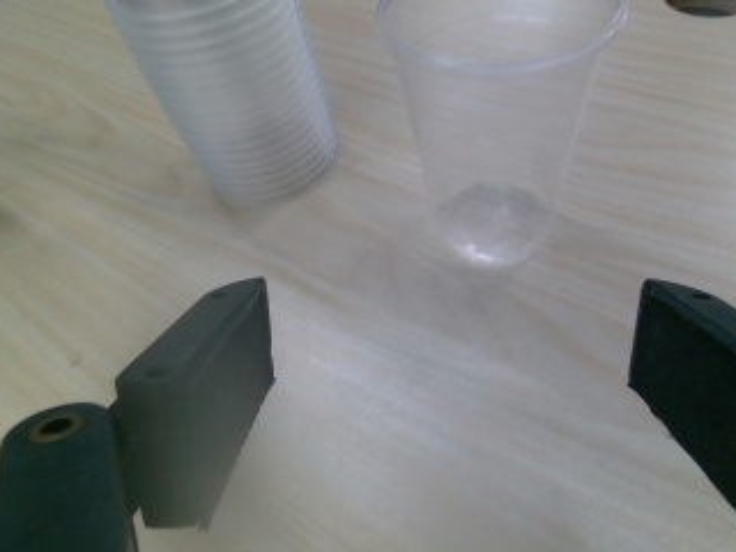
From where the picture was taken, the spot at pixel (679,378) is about 3.2 in away.
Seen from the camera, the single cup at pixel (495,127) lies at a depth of 5.4 in.
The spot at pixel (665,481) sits 5.5 in from the camera.
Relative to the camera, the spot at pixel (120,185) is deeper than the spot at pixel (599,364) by 4.3 in.
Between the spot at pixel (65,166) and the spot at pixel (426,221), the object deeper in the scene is the spot at pixel (65,166).
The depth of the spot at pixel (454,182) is 6.5 in.
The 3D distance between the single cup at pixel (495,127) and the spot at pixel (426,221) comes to 3.3 in.
